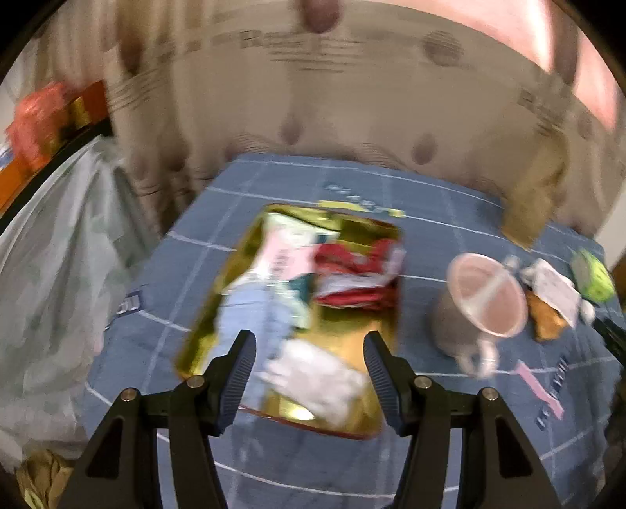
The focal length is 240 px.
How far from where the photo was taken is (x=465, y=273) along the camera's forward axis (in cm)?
21.6

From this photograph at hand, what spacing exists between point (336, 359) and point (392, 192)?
32.3cm

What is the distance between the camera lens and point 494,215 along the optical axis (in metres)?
0.38

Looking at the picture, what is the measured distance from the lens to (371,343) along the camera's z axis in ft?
0.35

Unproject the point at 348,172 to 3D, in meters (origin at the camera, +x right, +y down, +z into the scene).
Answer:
(0.078, -0.190, 0.439)

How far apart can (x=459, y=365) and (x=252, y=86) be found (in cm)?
56.8

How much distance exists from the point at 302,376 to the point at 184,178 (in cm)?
64.7

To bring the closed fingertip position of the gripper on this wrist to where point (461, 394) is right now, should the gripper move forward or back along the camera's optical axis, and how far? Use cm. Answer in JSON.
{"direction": "back", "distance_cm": 6.4}

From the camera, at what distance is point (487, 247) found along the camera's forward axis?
32.1 centimetres

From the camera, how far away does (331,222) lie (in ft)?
1.02

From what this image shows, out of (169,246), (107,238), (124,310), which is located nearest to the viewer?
(124,310)

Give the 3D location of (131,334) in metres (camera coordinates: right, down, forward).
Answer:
(-0.214, 0.078, 0.224)

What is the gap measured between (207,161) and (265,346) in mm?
481

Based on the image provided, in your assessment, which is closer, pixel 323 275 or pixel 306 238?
pixel 323 275

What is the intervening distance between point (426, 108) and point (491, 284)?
35.3cm

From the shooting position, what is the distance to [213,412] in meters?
0.06

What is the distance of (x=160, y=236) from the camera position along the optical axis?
604 millimetres

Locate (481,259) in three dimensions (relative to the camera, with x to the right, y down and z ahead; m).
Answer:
(0.183, -0.011, 0.208)

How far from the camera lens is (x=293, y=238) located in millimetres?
272

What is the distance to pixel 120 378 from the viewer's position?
0.622ft

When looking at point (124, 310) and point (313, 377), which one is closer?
point (313, 377)

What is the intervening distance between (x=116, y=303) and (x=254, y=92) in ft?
2.07

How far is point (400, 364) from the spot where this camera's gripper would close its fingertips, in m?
0.06

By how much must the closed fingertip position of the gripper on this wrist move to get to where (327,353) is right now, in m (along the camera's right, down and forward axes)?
(0.017, 0.039, 0.073)

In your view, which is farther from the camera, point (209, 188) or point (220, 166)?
point (220, 166)

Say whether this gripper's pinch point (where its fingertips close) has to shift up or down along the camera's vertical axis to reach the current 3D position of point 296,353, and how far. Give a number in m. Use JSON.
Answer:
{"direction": "down", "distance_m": 0.038}

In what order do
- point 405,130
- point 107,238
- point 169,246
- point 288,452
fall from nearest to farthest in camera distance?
point 288,452 → point 169,246 → point 405,130 → point 107,238
